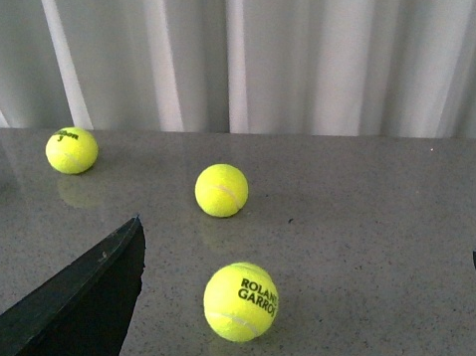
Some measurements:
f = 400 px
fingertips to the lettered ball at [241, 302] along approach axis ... 15 cm
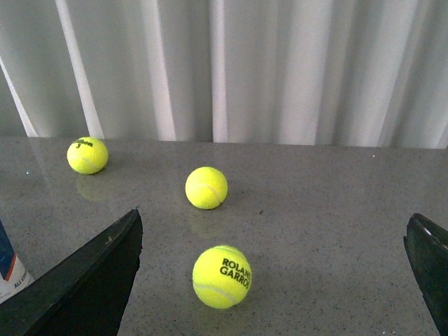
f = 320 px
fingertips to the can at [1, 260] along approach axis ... 14 cm
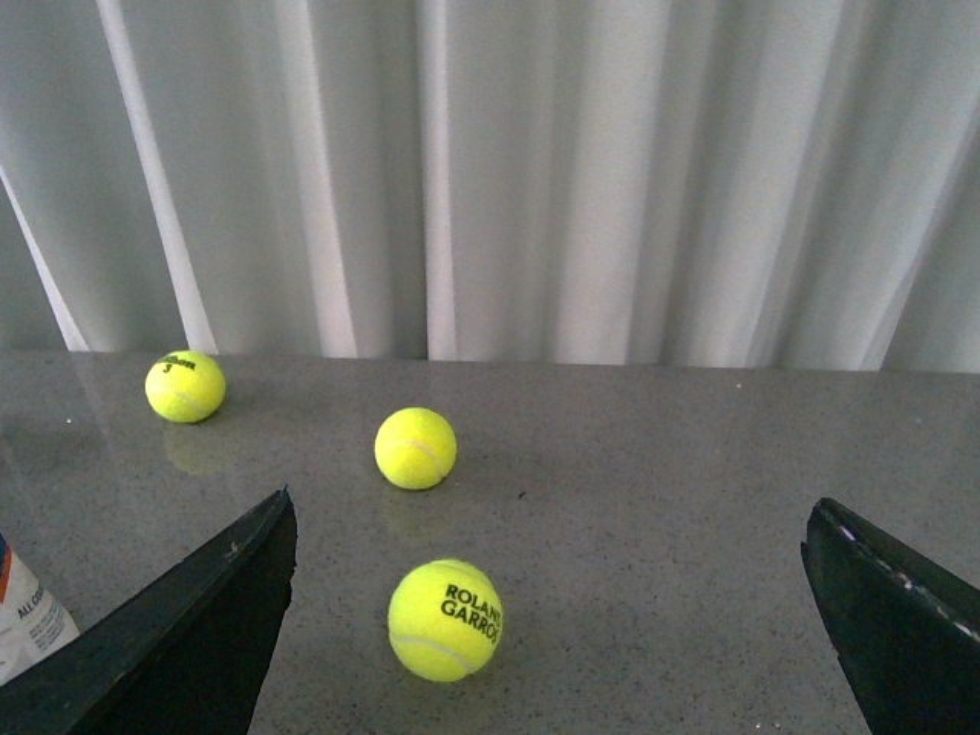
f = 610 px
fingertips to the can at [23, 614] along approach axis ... 13 cm
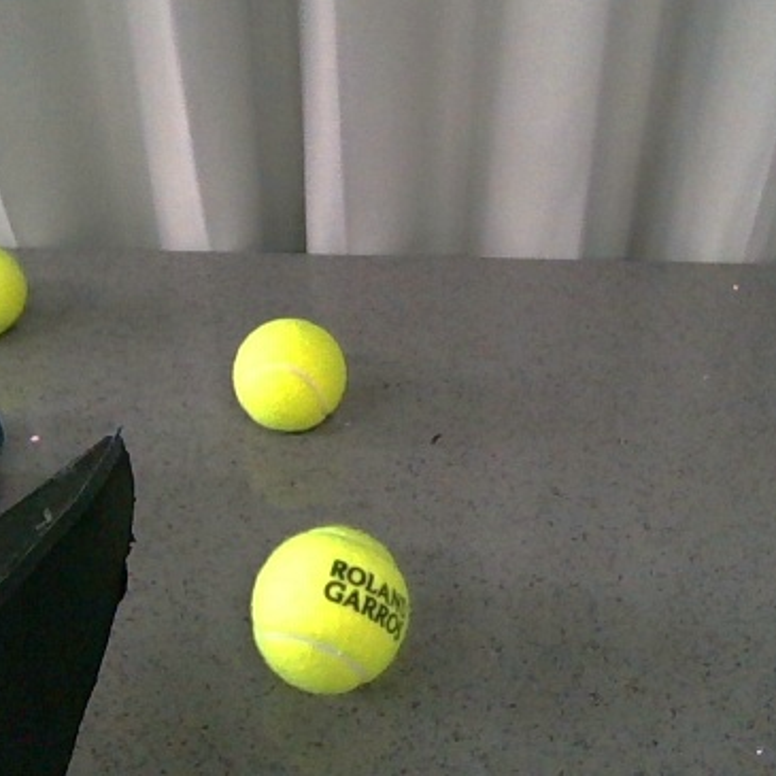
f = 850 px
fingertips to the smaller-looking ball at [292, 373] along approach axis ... 32 cm
